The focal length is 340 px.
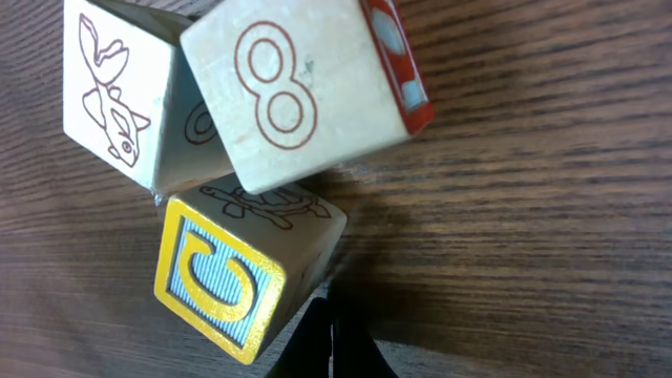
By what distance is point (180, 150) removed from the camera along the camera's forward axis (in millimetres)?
70

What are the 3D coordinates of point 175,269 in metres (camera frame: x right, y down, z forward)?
(-0.034, 0.018, 0.073)

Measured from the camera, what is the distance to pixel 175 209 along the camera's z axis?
2.66 inches

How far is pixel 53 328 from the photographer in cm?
17.7

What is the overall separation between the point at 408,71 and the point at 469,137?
2.1cm

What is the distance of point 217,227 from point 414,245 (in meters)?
0.045

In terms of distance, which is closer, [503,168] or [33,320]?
[503,168]

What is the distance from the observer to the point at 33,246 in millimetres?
161

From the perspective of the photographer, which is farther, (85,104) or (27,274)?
(27,274)

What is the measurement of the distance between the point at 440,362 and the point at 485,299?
0.91 inches

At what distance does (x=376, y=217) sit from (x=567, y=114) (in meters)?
0.044

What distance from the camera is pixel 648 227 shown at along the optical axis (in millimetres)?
62

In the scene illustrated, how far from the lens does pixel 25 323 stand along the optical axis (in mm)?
190

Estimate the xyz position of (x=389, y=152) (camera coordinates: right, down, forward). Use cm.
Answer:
(1.3, -0.8, 7.8)

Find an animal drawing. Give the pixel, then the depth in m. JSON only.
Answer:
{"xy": [117, 88], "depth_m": 0.065}

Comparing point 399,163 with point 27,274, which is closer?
point 399,163

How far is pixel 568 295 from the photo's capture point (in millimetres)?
71

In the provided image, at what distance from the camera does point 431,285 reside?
8.3cm
